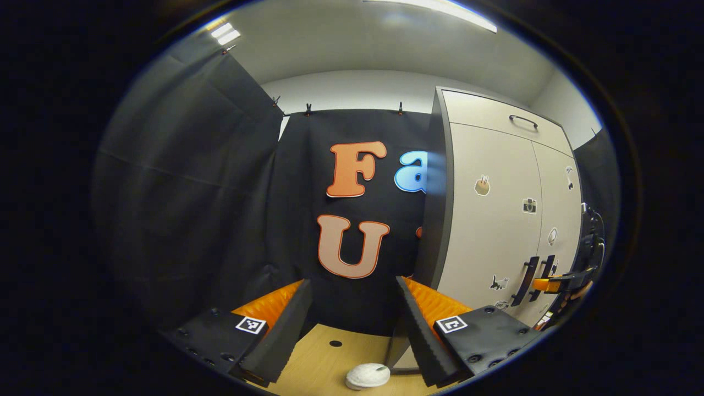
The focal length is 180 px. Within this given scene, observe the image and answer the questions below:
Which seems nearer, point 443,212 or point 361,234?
point 443,212

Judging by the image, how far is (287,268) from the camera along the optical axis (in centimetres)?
77.6

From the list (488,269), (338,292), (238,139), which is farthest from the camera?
(338,292)

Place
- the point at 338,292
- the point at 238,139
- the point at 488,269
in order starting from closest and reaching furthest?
1. the point at 488,269
2. the point at 238,139
3. the point at 338,292

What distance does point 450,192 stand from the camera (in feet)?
1.08

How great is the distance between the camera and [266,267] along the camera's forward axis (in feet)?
2.41

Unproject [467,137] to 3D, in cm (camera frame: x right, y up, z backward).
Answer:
(28.2, 17.1, -33.6)

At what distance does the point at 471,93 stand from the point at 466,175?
1.095ft

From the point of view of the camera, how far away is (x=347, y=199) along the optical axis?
32.95 inches

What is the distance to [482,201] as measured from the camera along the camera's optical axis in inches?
11.94

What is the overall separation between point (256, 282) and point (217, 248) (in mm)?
308

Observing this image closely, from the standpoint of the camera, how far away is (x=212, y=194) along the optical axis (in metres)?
0.46

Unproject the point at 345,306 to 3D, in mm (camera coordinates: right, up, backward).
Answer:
(-33, -643, -766)

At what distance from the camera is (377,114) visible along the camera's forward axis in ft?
2.97

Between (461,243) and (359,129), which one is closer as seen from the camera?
(461,243)

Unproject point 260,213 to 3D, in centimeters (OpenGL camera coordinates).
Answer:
(-42.7, -7.5, -74.0)

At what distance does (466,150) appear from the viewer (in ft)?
1.09

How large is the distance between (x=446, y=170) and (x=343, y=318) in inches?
37.58

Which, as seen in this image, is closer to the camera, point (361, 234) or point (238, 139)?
point (238, 139)

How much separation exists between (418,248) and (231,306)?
0.85 meters

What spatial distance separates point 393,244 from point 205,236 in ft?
2.51

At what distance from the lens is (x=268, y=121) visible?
766 mm

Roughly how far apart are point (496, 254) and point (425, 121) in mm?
858
